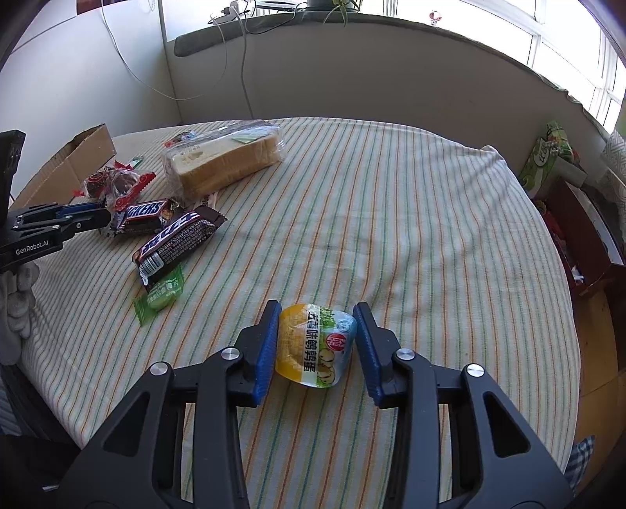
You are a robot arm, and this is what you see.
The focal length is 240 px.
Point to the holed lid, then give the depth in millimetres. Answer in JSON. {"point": null, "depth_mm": null}
Tell me whether pixel (508,246) is closer to the camera than pixel (467,300). Answer in JSON. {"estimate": false}
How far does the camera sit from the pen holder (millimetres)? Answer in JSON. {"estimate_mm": null}
At which pixel can you see the yellow egg pack, and how far away, in millimetres? Answer in JSON. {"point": [313, 347], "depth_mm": 101}
